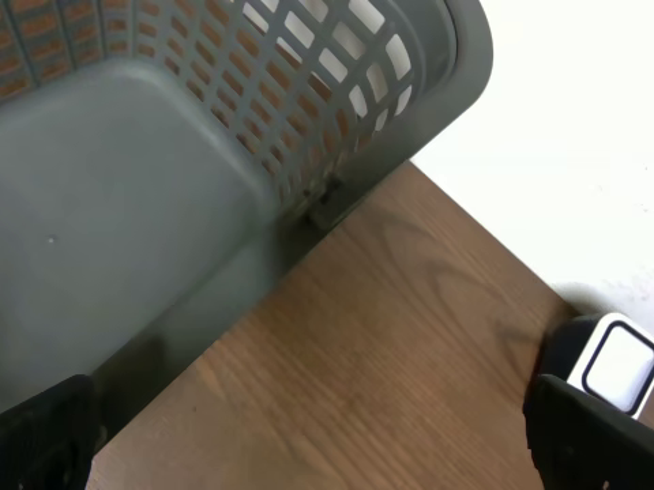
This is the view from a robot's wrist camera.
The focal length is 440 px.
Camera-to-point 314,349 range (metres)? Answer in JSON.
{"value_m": 0.433}
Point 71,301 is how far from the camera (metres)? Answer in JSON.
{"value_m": 0.330}
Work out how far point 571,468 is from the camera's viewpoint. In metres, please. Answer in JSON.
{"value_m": 0.079}
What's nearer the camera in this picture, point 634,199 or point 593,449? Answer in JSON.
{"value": "point 593,449"}
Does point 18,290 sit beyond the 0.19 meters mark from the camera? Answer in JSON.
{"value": true}
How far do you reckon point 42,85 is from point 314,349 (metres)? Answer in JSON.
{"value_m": 0.333}
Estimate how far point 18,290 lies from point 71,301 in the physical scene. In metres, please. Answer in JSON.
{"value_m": 0.037}
